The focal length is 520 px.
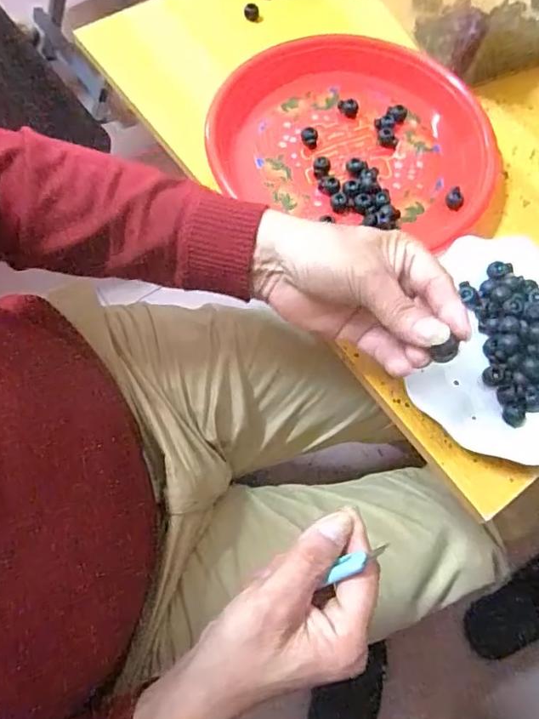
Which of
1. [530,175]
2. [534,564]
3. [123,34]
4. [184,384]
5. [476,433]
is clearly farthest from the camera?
[534,564]

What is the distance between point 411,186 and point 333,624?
1.220 ft

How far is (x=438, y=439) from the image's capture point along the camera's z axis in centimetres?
39.4

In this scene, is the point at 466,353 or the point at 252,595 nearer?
the point at 252,595

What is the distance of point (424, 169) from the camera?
0.49 meters

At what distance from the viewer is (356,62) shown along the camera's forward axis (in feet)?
1.69

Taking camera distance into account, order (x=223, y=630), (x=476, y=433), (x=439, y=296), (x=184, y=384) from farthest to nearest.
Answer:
(x=184, y=384), (x=476, y=433), (x=439, y=296), (x=223, y=630)

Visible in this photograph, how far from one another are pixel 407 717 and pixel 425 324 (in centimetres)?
71.4

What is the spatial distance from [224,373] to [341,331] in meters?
0.14

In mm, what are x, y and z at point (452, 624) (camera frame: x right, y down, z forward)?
(287, 417, 820)

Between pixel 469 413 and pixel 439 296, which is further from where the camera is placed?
pixel 469 413

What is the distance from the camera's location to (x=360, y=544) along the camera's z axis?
30.0 centimetres

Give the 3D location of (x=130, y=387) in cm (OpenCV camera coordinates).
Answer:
(-11.5, 2.3, 43.3)

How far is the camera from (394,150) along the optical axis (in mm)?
488

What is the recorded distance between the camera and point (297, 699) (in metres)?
0.84

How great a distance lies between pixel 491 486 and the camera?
381 mm

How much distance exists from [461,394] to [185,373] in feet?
0.74

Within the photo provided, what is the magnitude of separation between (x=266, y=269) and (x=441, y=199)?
0.733ft

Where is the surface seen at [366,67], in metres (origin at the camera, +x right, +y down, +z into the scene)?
(0.095, -0.285, 0.515)

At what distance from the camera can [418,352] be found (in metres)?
0.31

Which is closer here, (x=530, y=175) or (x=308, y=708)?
(x=530, y=175)

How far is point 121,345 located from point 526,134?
0.44m

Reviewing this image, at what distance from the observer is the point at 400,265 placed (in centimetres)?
33.1
